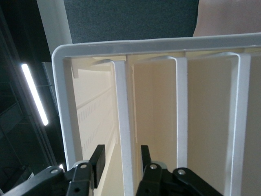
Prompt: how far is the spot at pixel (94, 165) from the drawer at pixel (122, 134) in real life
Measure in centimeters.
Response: Straight line: 5.5 centimeters.

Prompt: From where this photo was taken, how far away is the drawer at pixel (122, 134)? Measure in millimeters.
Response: Roughly 174 millimeters from the viewpoint.

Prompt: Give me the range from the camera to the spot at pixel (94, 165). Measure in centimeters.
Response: Roughly 12.4 centimeters.

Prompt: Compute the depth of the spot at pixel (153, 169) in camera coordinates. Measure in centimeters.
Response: It's roughly 11.4 centimeters from the lens.

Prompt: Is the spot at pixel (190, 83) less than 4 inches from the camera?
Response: no

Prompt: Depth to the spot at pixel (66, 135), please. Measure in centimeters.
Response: It's 18.1 centimeters away.

